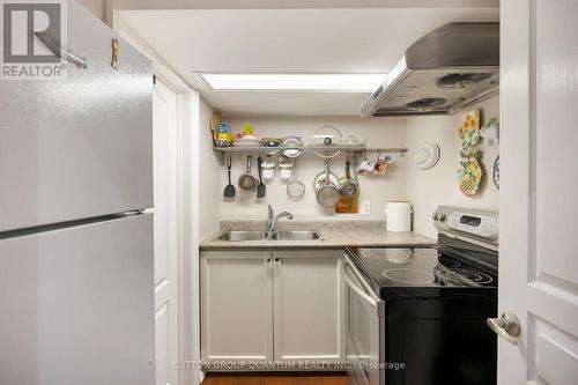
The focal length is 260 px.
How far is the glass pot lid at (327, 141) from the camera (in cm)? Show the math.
Edge pixels: (326, 124), (326, 159)
True span ~ 29.9 cm
Apparent span = 159 - 124 = 35 px
Depth = focal length * true span / apparent span = 260 * 29.9 / 35 = 222.1 cm
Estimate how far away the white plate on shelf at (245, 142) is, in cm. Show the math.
Edge pixels: (233, 141), (260, 141)
True span ~ 22.3 cm
Apparent span = 260 - 233 = 27 px
Depth = focal length * true span / apparent span = 260 * 22.3 / 27 = 214.7 cm
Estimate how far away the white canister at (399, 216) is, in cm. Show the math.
Edge pixels: (399, 201), (399, 232)
True span ~ 26.0 cm
Apparent span = 232 - 201 = 31 px
Depth = focal length * true span / apparent span = 260 * 26.0 / 31 = 218.1 cm
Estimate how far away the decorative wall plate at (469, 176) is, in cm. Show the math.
Edge pixels: (470, 157), (470, 196)
True span ~ 22.5 cm
Apparent span = 196 - 157 = 39 px
Depth = focal length * true span / apparent span = 260 * 22.5 / 39 = 150.0 cm
